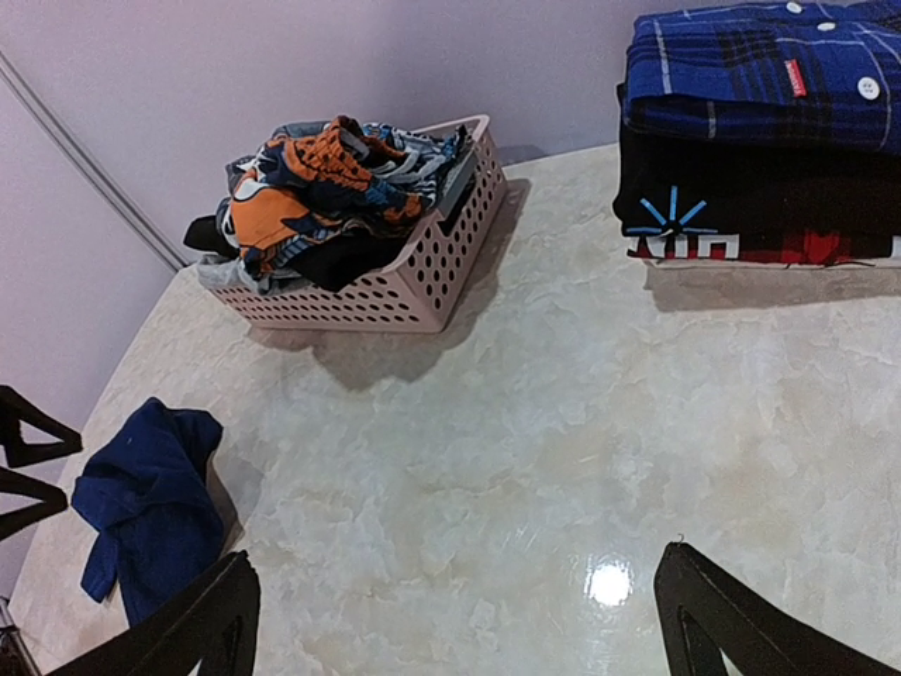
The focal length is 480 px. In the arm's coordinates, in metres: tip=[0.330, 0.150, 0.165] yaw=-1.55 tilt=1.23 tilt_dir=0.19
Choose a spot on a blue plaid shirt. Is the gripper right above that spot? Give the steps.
Blue plaid shirt: at (783, 73)
Going straight down, the gripper lands at: (597, 640)
Gap right in the picture ≈ 0.187 m
Gap up in the picture ≈ 0.198 m
Picture right, in the arm's axes = (cos(yaw), sin(yaw)) = (cos(-1.55), sin(-1.55)) = (0.021, -1.000)
Picture up, in the arm's axes = (-sin(yaw), cos(yaw)) = (1.000, 0.021)
Move = gap right · picture right + gap up · picture up = 0.187 · (0.021, -1.000) + 0.198 · (1.000, 0.021) = (0.202, -0.183) m
Target = tip + move = (0.330, 0.150) + (0.202, -0.183) = (0.532, -0.033) m
Distance to move = √(0.202² + (-0.183)²) = 0.273 m
Lined up (within 0.02 m)? 0.273 ≥ 0.02, so no
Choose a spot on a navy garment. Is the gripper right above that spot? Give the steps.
Navy garment: at (142, 493)
Going straight down, the gripper lands at: (597, 640)
Gap right in the picture ≈ -0.307 m
Gap up in the picture ≈ 0.101 m
Picture right, in the arm's axes = (cos(yaw), sin(yaw)) = (cos(-1.55), sin(-1.55)) = (0.021, -1.000)
Picture up, in the arm's axes = (-sin(yaw), cos(yaw)) = (1.000, 0.021)
Move = gap right · picture right + gap up · picture up = -0.307 · (0.021, -1.000) + 0.101 · (1.000, 0.021) = (0.095, 0.309) m
Target = tip + move = (0.330, 0.150) + (0.095, 0.309) = (0.425, 0.459) m
Distance to move = √(0.095² + 0.309²) = 0.323 m
Lined up (within 0.02 m)? 0.323 ≥ 0.02, so no
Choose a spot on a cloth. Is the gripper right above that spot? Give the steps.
Cloth: at (680, 186)
Going straight down, the gripper lands at: (597, 640)
Gap right in the picture ≈ 0.111 m
Gap up in the picture ≈ 0.200 m
Picture right, in the arm's axes = (cos(yaw), sin(yaw)) = (cos(-1.55), sin(-1.55)) = (0.021, -1.000)
Picture up, in the arm's axes = (-sin(yaw), cos(yaw)) = (1.000, 0.021)
Move = gap right · picture right + gap up · picture up = 0.111 · (0.021, -1.000) + 0.200 · (1.000, 0.021) = (0.202, -0.107) m
Target = tip + move = (0.330, 0.150) + (0.202, -0.107) = (0.532, 0.043) m
Distance to move = √(0.202² + (-0.107)²) = 0.229 m
Lined up (within 0.02 m)? 0.229 ≥ 0.02, so no
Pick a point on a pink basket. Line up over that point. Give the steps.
Pink basket: at (408, 296)
Going straight down, the gripper lands at: (597, 640)
Gap right in the picture ≈ -0.082 m
Gap up in the picture ≈ 0.234 m
Picture right, in the arm's axes = (cos(yaw), sin(yaw)) = (cos(-1.55), sin(-1.55)) = (0.021, -1.000)
Picture up, in the arm's axes = (-sin(yaw), cos(yaw)) = (1.000, 0.021)
Move = gap right · picture right + gap up · picture up = -0.082 · (0.021, -1.000) + 0.234 · (1.000, 0.021) = (0.232, 0.087) m
Target = tip + move = (0.330, 0.150) + (0.232, 0.087) = (0.562, 0.237) m
Distance to move = √(0.232² + 0.087²) = 0.248 m
Lined up to begin with (within 0.02 m)? 0.248 ≥ 0.02, so no
